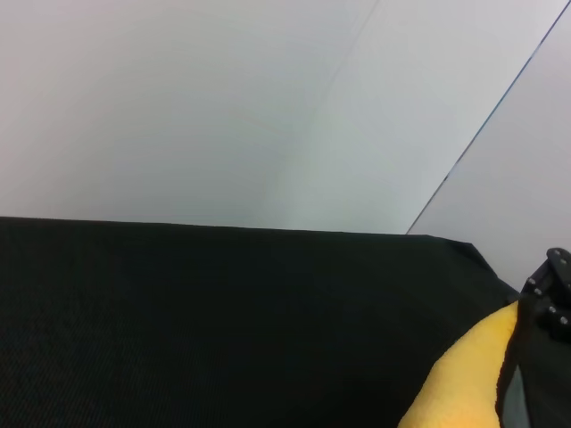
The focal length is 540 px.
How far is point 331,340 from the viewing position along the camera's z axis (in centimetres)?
47.3

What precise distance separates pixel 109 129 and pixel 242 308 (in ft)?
0.648

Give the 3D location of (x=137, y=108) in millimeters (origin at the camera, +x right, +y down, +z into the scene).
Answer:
(-127, -98, 490)

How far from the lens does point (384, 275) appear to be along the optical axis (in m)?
0.633

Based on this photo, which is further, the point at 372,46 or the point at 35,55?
the point at 372,46

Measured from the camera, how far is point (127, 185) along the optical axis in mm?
533

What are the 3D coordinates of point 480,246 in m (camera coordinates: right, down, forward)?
(0.326, 0.048, 0.890)

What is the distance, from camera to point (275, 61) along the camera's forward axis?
0.549m

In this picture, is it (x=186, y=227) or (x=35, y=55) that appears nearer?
(x=35, y=55)

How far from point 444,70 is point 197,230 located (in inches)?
16.18

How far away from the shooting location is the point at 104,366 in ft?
1.127

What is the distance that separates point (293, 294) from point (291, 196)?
0.666ft

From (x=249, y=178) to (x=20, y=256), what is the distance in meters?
0.287

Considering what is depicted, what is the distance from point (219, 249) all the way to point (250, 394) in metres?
0.185

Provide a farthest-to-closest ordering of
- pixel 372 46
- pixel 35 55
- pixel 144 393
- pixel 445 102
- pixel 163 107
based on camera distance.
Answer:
pixel 445 102
pixel 372 46
pixel 163 107
pixel 35 55
pixel 144 393

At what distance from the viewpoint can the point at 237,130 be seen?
0.575 m

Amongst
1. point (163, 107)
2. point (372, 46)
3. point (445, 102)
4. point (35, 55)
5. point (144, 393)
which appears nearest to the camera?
point (144, 393)

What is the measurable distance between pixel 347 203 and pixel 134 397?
50.3 cm

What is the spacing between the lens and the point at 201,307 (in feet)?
1.454

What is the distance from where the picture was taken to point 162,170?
1.799 ft

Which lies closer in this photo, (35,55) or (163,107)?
(35,55)

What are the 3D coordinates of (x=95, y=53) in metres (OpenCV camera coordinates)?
(-0.147, -0.131, 0.439)

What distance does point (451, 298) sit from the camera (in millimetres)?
674
